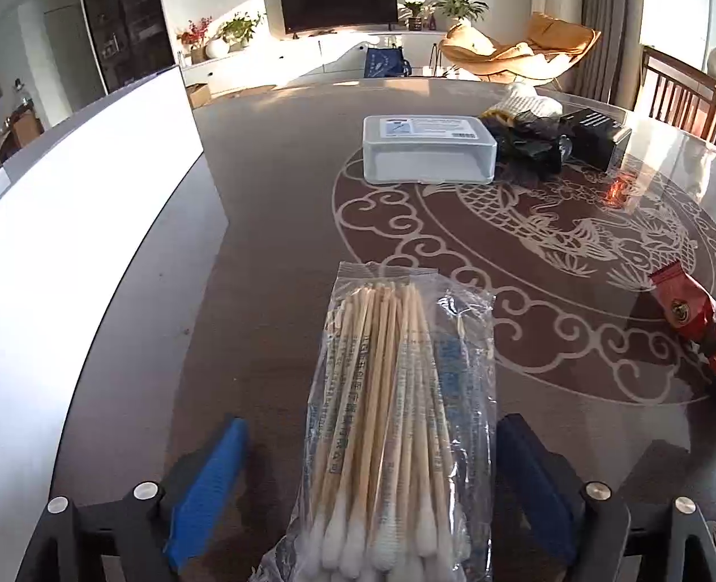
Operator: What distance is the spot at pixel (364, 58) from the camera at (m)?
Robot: About 2.223 m.
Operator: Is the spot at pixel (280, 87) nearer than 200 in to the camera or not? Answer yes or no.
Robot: Yes.
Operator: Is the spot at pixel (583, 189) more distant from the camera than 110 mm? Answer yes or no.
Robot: Yes.
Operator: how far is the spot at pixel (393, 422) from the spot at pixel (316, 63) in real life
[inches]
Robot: About 111.1 in.
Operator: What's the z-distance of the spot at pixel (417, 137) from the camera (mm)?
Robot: About 209 mm.
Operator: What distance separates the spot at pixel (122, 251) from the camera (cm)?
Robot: About 19.6 cm.
